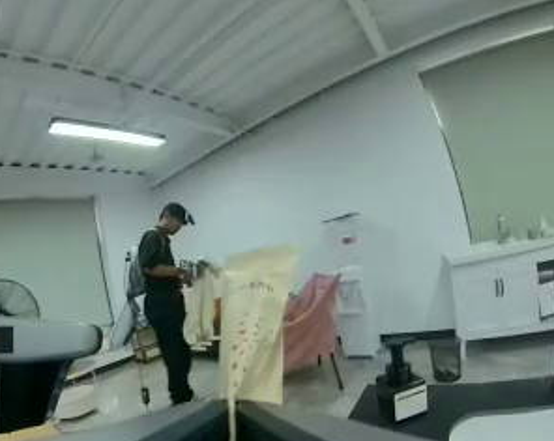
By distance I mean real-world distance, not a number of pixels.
What is the direct line distance between pixel (21, 215) and pixel (407, 64)?
Answer: 495 centimetres
What's the as-the-crow-flies distance from pixel (73, 199) to pixel (489, 296)?
Answer: 499 centimetres
Checking: how far is pixel (407, 64) from my camera right now?
Answer: 267 centimetres
Let me know the depth of pixel (347, 148).
Answer: 301 centimetres
Taking depth into account, what's the distance between pixel (489, 299) and pixel (392, 398)?
Answer: 206 centimetres
Compared with pixel (489, 296), is pixel (21, 215) closer to the camera? Answer yes or no.
Answer: No
Tell me if pixel (489, 299) is nearer to the camera than 80 centimetres. Answer yes or no.
Answer: No
